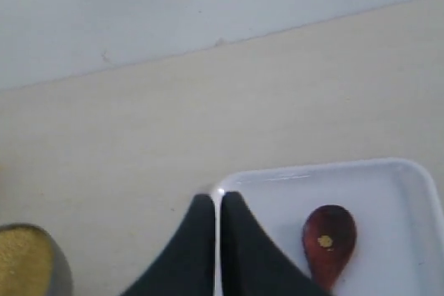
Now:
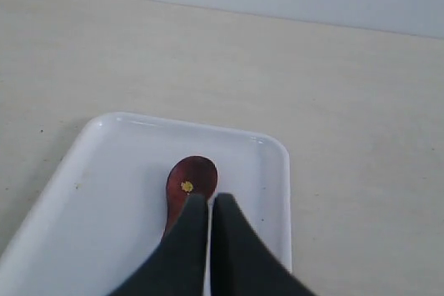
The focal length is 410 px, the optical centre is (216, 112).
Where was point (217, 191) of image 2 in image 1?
[359, 240]
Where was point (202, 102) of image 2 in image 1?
[315, 138]
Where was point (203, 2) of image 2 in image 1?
[286, 29]
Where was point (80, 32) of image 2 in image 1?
[180, 98]
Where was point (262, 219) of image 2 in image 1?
[423, 264]
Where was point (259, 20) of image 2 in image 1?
[350, 27]
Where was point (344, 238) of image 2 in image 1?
out of view
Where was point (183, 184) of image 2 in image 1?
[320, 240]
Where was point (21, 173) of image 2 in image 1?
hidden
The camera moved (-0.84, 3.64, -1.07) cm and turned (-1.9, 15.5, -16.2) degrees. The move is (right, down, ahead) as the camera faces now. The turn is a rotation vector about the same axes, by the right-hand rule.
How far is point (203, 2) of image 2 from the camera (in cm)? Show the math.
Same point in image 1: (286, 29)
Lens distortion: small
Corrected for the turn = (286, 29) rotated by (1.9, -15.5, 16.2) degrees = (198, 23)
Disparity in y = 23 - 2 = 21 px
Pixels from centre = 23 - 112 = -89 px
Depth = (focal length × move down - pixels from centre × move ahead) / disparity = (410 × 3.64 - (-89) × (-1.07)) / 21 = (1492.4 - 95.23) / 21 = 1397.17 / 21 = 66.5 cm
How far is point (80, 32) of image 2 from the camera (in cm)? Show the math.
Same point in image 1: (180, 98)
Lens distortion: small
Corrected for the turn = (180, 98) rotated by (1.9, -15.5, 16.2) degrees = (72, 57)
Disparity in y = 57 - 32 = 25 px
Pixels from centre = 57 - 112 = -55 px
Depth = (focal length × move down - pixels from centre × move ahead) / disparity = (410 × 3.64 - (-55) × (-1.07)) / 25 = (1492.4 - 58.85) / 25 = 1433.55 / 25 = 57.3 cm
